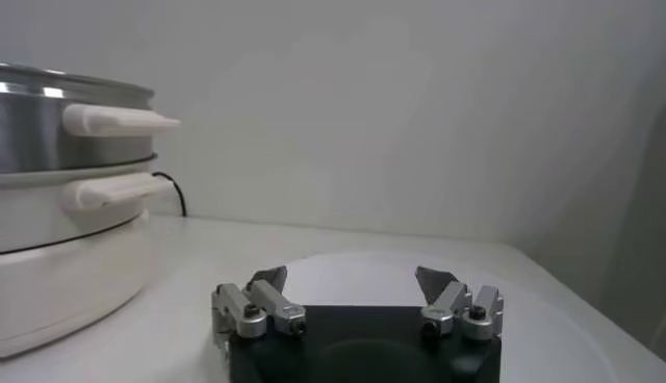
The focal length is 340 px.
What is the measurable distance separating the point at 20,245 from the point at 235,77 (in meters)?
0.44

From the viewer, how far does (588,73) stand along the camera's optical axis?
0.58 m

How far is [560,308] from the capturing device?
41.1 centimetres

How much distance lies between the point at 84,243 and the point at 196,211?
390 millimetres

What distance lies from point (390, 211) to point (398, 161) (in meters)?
0.10

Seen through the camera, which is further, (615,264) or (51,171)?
(615,264)

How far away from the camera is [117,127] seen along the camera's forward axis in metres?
0.27

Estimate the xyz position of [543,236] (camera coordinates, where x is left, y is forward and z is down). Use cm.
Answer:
(-39.3, 64.3, 8.3)

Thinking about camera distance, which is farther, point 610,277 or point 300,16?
point 610,277

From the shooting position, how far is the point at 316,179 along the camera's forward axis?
25.47 inches

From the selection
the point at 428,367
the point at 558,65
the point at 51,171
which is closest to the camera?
the point at 428,367

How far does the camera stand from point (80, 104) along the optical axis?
267 millimetres

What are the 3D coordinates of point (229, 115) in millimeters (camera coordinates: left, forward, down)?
(200, 632, -145)

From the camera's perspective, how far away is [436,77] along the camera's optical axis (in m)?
0.59

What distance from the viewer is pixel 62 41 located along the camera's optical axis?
0.63m

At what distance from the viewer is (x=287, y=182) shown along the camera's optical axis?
2.140ft

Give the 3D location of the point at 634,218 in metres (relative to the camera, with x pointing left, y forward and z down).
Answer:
(-0.549, 0.624, 0.046)

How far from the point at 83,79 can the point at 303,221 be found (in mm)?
444

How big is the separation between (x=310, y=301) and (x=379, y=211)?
312mm

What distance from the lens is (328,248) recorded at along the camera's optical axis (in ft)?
1.84

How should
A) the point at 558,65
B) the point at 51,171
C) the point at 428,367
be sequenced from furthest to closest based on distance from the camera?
the point at 558,65 → the point at 51,171 → the point at 428,367

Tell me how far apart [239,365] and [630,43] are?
0.75m

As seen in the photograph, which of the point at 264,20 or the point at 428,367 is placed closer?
the point at 428,367
